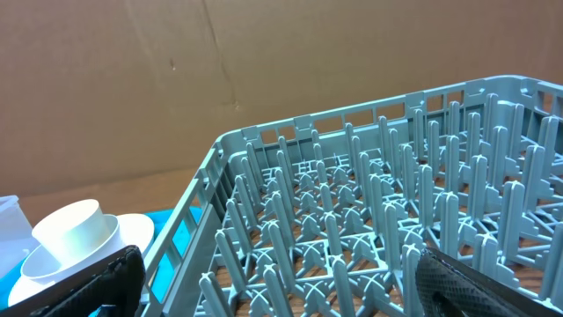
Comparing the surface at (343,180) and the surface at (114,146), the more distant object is the surface at (114,146).
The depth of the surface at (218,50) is 55.5 centimetres.
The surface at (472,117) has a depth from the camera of 37.7 centimetres.
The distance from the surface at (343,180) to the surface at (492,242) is 23.3 centimetres.
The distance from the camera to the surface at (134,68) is 58.4 centimetres.
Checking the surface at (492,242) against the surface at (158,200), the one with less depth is the surface at (492,242).
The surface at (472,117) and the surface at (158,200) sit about 55.2 centimetres from each other.
